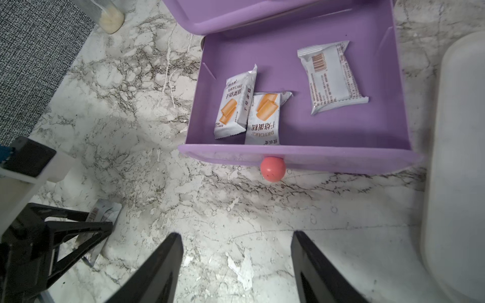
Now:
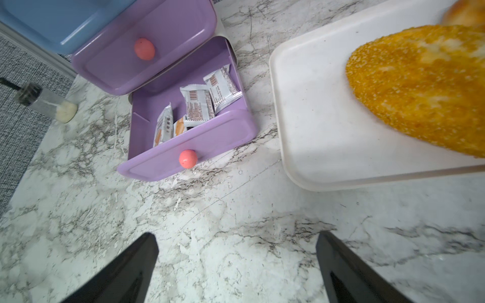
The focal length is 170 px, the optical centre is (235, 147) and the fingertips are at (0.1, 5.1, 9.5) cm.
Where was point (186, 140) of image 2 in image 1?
[280, 154]
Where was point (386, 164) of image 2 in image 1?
out of view
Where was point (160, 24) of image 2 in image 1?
out of view
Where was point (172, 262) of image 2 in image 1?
[215, 270]
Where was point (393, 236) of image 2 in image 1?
out of view
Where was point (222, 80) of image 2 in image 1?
[337, 68]
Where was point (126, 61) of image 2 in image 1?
out of view
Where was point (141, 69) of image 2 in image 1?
[236, 7]
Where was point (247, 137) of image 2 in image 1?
[364, 171]
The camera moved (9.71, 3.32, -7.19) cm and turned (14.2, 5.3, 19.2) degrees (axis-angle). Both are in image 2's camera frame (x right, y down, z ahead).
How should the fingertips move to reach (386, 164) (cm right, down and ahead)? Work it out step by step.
Match in image 1: out of view, so can't triangulate
Depth by eye ≈ 17.0 cm
Right of the camera = (x − centre x) × depth ÷ focal length = (386 − 235) × 17.0 ÷ 170 = 15.1 cm
Down from the camera = (y − centre y) × depth ÷ focal length = (164 − 147) × 17.0 ÷ 170 = 1.7 cm
From the fingertips = (right, down, depth) − fingertips = (15.1, 1.7, 17.0) − (0.1, 5.1, 9.5) = (15.0, -3.4, 7.5) cm
Is that point where the fingertips would close? no
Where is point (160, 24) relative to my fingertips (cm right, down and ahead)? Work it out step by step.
Match in image 1: out of view, so can't triangulate
Depth by eye ≈ 21.1 cm
Right of the camera ≈ -9.4 cm
Down from the camera ≈ -14.2 cm
From the fingertips = (right, down, depth) − fingertips = (-9.4, -14.2, 21.1) − (0.1, 5.1, 9.5) = (-9.5, -19.3, 11.6) cm
Is that point where the fingertips would close? no
